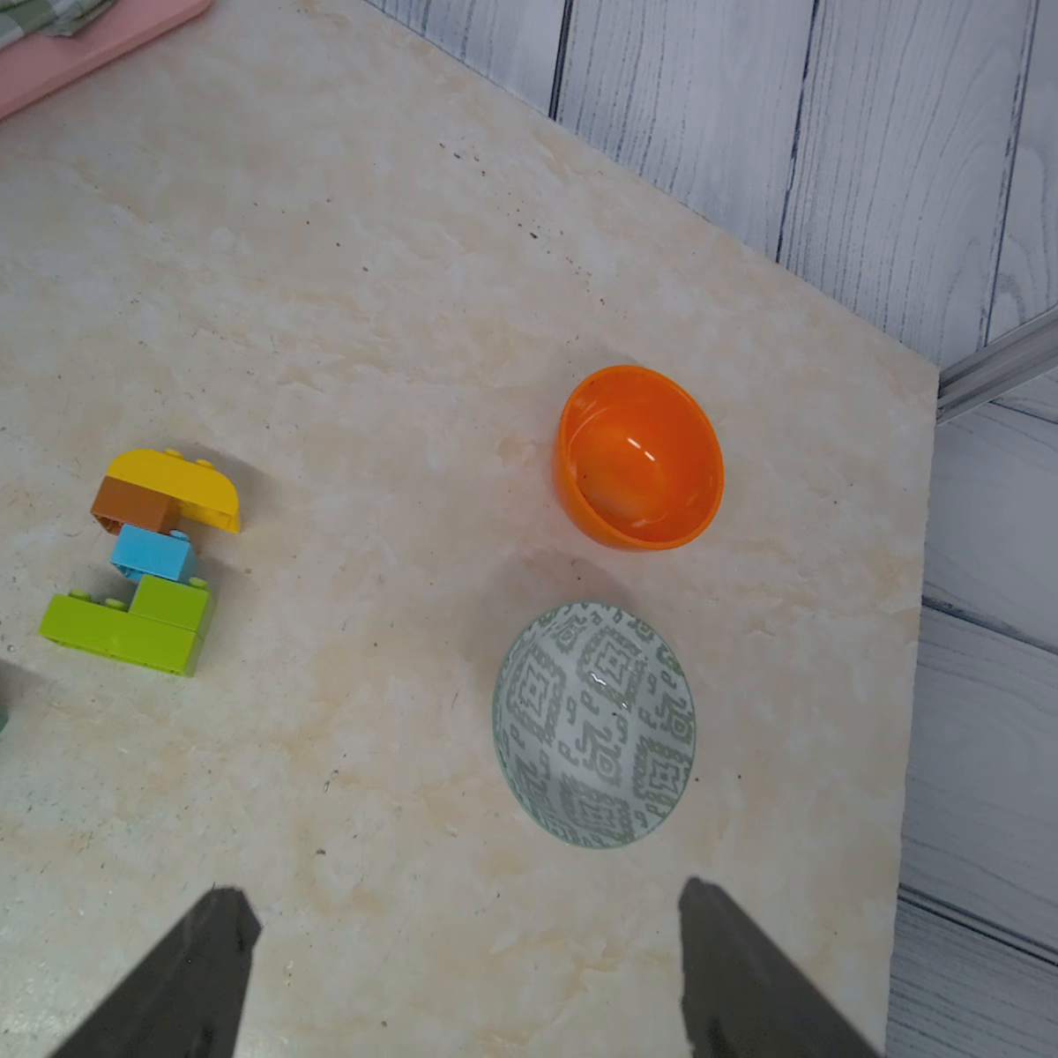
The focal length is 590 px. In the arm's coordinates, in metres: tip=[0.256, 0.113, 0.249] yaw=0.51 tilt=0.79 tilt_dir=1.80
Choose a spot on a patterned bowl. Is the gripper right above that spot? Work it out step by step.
Patterned bowl: pixel (594, 718)
Spot straight below the gripper: (347, 794)
Offset right in the image ≈ 0.139 m
Offset up in the image ≈ 0.039 m
Image right, in the arm's axes = (cos(yaw), sin(yaw)) = (cos(0.51), sin(0.51)) = (0.873, 0.488)
Image up, in the arm's axes = (-sin(yaw), cos(yaw)) = (-0.488, 0.873)
Move = offset right × image right + offset up × image up = 0.139 × (0.873, 0.488) + 0.039 × (-0.488, 0.873) = (0.102, 0.102) m
New position = tip + move = (0.256, 0.113) + (0.102, 0.102) = (0.358, 0.215) m
Distance to move = √(0.102² + 0.102²) = 0.144 m
Lined up (within 0.02 m)? 0.144 ≥ 0.02, so no
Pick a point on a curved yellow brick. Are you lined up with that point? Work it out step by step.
Curved yellow brick: pixel (206, 497)
Spot straight below the gripper: (347, 794)
Offset right in the image ≈ -0.082 m
Offset up in the image ≈ 0.134 m
Image right, in the arm's axes = (cos(yaw), sin(yaw)) = (cos(0.51), sin(0.51)) = (0.873, 0.488)
Image up, in the arm's axes = (-sin(yaw), cos(yaw)) = (-0.488, 0.873)
Move = offset right × image right + offset up × image up = -0.082 × (0.873, 0.488) + 0.134 × (-0.488, 0.873) = (-0.137, 0.077) m
New position = tip + move = (0.256, 0.113) + (-0.137, 0.077) = (0.119, 0.190) m
Distance to move = √((-0.137)² + 0.077²) = 0.157 m
Lined up (within 0.02 m)? 0.157 ≥ 0.02, so no
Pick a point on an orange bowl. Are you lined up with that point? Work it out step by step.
Orange bowl: pixel (641, 472)
Spot straight below the gripper: (347, 794)
Offset right in the image ≈ 0.173 m
Offset up in the image ≈ 0.184 m
Image right, in the arm's axes = (cos(yaw), sin(yaw)) = (cos(0.51), sin(0.51)) = (0.873, 0.488)
Image up, in the arm's axes = (-sin(yaw), cos(yaw)) = (-0.488, 0.873)
Move = offset right × image right + offset up × image up = 0.173 × (0.873, 0.488) + 0.184 × (-0.488, 0.873) = (0.061, 0.245) m
New position = tip + move = (0.256, 0.113) + (0.061, 0.245) = (0.317, 0.358) m
Distance to move = √(0.061² + 0.245²) = 0.252 m
Lined up (within 0.02 m)? 0.252 ≥ 0.02, so no
